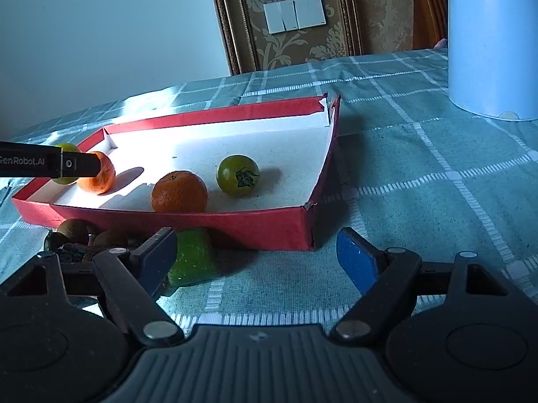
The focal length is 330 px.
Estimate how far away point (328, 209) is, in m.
0.232
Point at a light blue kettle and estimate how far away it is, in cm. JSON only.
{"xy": [506, 53], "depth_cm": 26.4}
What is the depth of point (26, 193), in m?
0.303
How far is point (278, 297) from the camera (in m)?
0.171
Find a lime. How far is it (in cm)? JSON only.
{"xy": [237, 172], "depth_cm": 25.4}
